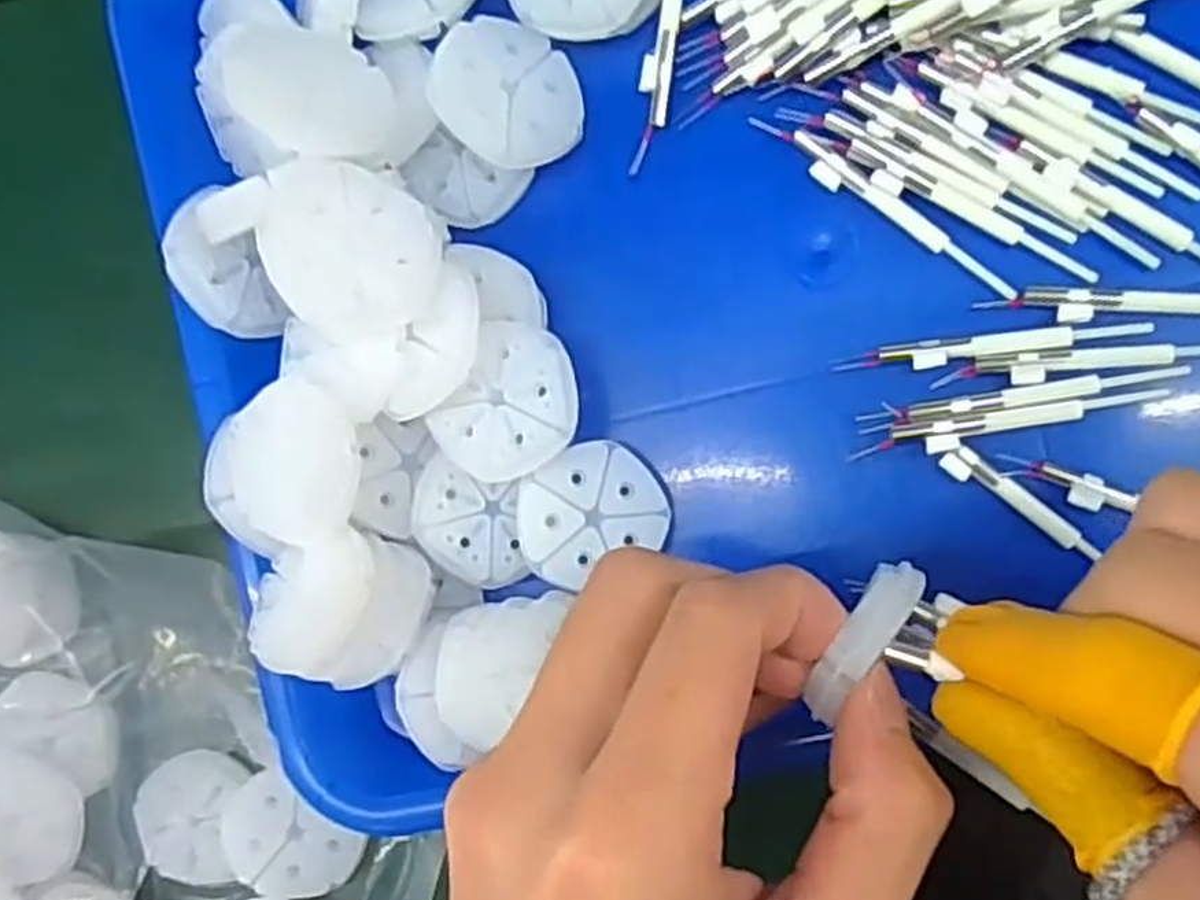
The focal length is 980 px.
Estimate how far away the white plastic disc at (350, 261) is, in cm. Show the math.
Edges: (255, 241), (444, 241)
Physical size ≈ 4.3 cm
Size in the image = 444 - 255 = 189 px
Distance from the camera = focal length * physical size / size in the image = 980 * 4.3 / 189 = 22.3 cm
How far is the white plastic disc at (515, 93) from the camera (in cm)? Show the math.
Edges: (426, 95), (583, 95)
Physical size ≈ 4.0 cm
Size in the image = 583 - 426 = 157 px
Distance from the camera = focal length * physical size / size in the image = 980 * 4.0 / 157 = 25.0 cm
